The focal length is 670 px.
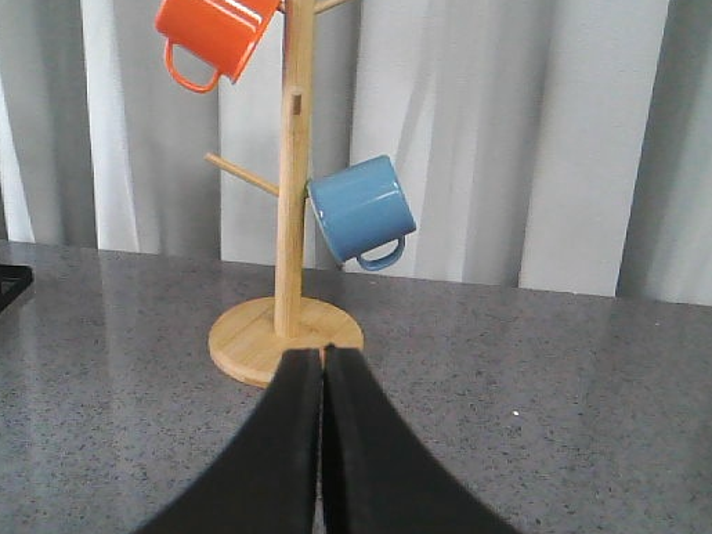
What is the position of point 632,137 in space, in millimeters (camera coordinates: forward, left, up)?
(623, -250, 118)

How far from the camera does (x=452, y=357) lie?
0.58 m

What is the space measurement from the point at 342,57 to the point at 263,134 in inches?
4.30

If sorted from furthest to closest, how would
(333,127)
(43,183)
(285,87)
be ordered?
(43,183) > (333,127) > (285,87)

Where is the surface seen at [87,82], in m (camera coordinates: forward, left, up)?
(0.674, 0.273, 0.188)

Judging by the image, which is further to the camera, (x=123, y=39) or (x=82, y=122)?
(x=82, y=122)

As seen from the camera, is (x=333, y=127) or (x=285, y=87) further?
(x=333, y=127)

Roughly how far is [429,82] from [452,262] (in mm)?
191

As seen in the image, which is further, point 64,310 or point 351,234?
point 64,310

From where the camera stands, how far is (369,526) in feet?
0.22

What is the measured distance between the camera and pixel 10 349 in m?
0.55

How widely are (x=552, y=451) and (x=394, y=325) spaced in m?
0.18

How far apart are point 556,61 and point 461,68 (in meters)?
0.08

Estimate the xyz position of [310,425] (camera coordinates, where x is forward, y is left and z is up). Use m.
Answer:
(0.089, 0.006, -0.021)

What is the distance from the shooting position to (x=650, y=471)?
478mm

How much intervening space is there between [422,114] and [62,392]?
38.9 centimetres

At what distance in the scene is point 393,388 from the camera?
0.54 m

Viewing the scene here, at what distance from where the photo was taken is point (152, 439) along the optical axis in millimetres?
468

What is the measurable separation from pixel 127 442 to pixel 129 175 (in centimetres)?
32.2

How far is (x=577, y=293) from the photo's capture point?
0.70m

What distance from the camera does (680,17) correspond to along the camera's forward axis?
0.59 metres

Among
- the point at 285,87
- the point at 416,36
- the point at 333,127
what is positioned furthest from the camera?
the point at 333,127

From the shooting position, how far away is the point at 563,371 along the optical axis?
57.7cm
